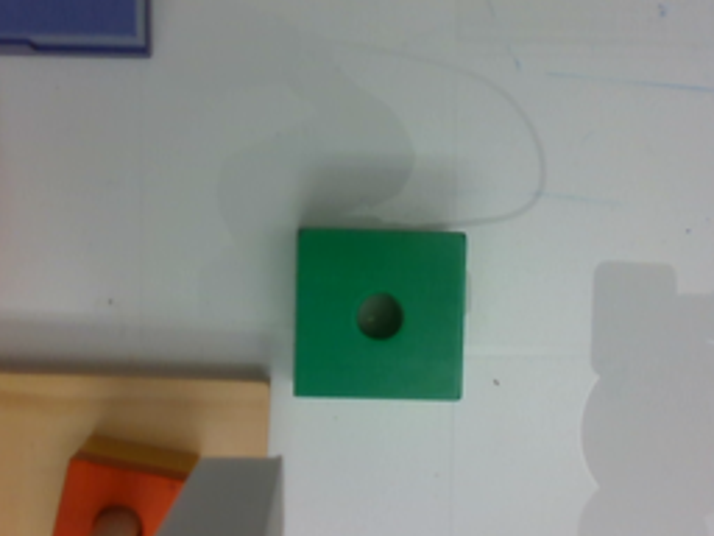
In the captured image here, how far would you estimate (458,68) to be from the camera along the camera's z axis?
32.9 centimetres

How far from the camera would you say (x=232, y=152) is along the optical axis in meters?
0.324

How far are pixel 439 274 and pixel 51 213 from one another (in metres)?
0.147

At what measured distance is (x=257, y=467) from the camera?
0.136 m

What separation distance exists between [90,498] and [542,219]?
192 mm

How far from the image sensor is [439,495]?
336mm

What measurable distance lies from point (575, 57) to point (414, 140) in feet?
0.229

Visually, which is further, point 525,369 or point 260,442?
point 525,369

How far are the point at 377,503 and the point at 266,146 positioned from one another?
14.5 centimetres

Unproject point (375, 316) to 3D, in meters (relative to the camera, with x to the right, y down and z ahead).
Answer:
(0.007, 0.018, 0.314)

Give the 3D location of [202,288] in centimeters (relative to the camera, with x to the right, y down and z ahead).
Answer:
(-5.9, 0.8, 32.5)

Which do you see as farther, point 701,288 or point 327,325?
point 701,288

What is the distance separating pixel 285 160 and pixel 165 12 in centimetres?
7.1

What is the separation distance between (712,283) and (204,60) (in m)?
0.214

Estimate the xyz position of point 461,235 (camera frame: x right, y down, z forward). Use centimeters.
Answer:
(3.7, -1.1, 30.0)

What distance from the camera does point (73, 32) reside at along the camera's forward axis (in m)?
0.290

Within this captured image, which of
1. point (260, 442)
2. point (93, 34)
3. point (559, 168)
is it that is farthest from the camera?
point (559, 168)

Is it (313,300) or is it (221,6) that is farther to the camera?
(221,6)

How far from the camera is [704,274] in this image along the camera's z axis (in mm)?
340

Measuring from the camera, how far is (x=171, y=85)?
12.63 inches

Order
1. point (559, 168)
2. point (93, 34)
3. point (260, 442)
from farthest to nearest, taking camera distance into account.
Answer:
1. point (559, 168)
2. point (260, 442)
3. point (93, 34)

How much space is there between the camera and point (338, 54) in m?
0.325

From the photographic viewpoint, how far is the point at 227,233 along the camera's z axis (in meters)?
0.325
